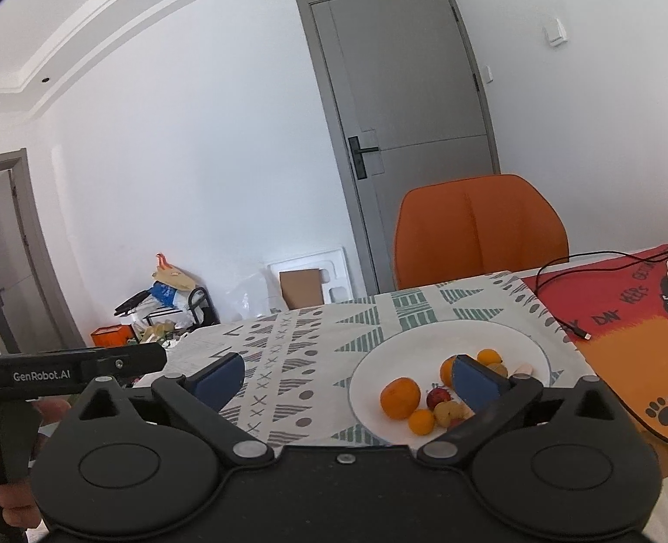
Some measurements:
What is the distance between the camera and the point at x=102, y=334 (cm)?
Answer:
around 206.7 cm
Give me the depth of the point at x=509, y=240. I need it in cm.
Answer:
around 76.4 cm
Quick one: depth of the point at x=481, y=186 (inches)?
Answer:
around 31.6 in
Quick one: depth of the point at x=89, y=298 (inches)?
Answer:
around 84.8 in
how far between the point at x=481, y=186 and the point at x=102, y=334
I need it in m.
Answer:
around 2.679 m
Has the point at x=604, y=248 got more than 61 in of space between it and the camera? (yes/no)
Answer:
no
